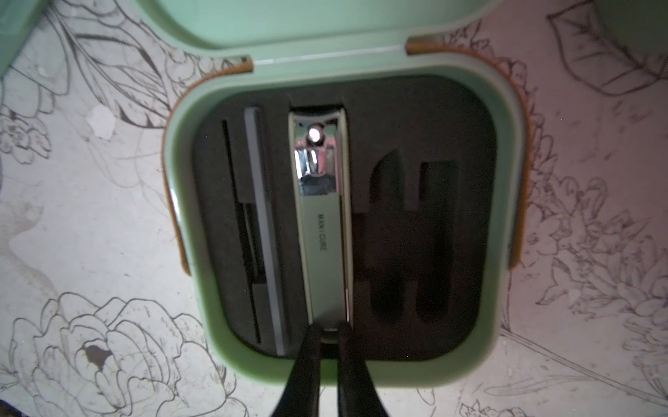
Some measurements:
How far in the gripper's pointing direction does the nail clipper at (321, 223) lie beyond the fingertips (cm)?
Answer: around 0.8 cm
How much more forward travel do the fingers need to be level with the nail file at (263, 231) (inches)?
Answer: around 0.3 in
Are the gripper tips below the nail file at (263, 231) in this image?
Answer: yes
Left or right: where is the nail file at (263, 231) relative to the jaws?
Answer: left
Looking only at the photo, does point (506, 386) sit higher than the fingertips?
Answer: no
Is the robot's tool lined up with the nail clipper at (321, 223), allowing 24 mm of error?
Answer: no
